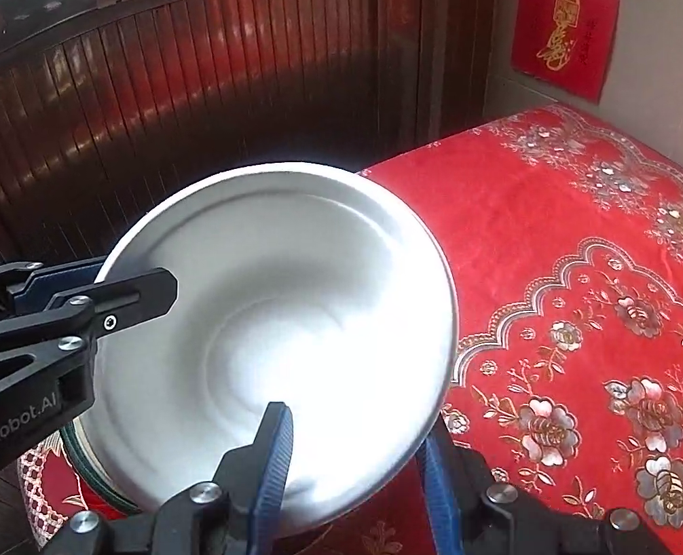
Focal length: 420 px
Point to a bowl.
(x=281, y=335)
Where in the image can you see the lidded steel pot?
not in view
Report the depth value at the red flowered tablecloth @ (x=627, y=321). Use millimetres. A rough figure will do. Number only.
276
